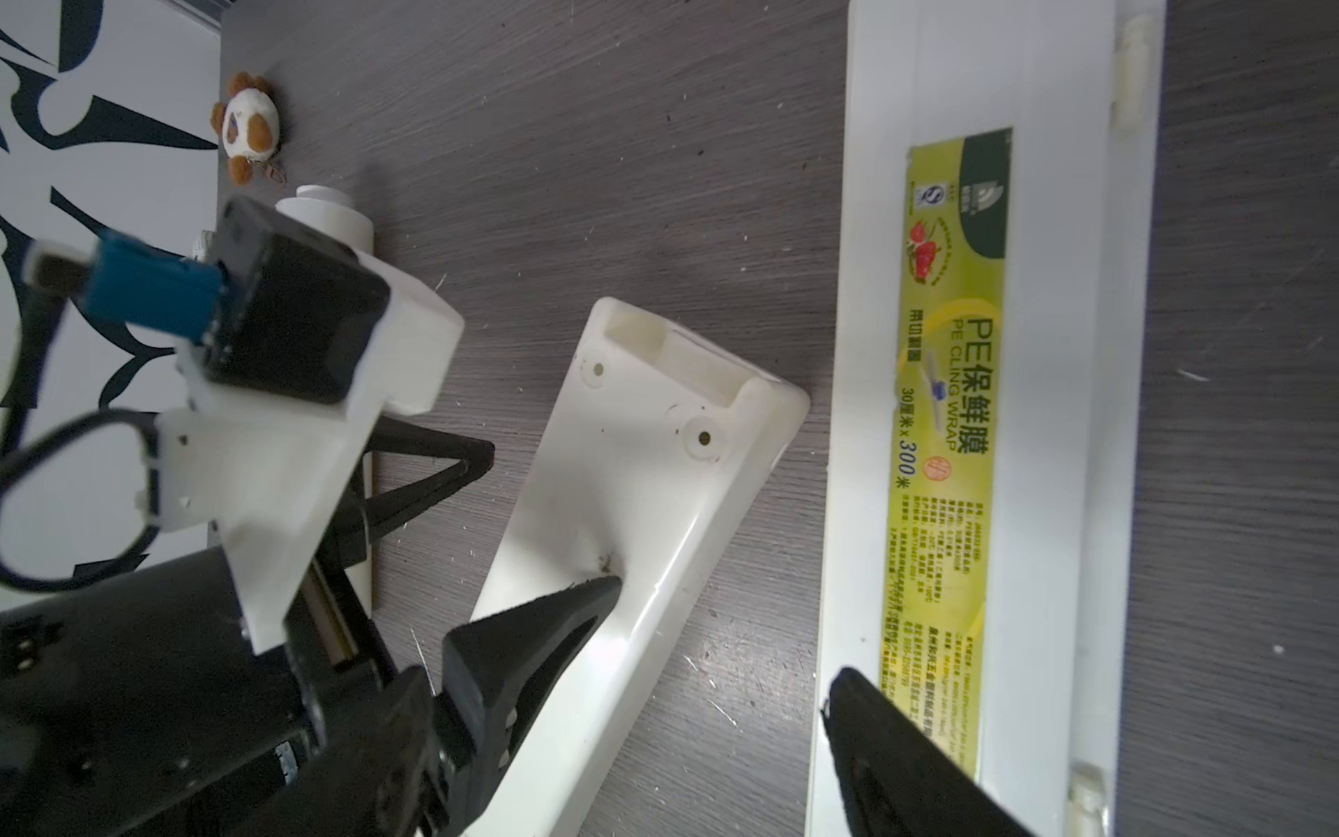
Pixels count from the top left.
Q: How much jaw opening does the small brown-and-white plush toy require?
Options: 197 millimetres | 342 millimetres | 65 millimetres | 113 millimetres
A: 65 millimetres
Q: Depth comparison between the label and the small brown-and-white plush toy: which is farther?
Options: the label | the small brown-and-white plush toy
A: the small brown-and-white plush toy
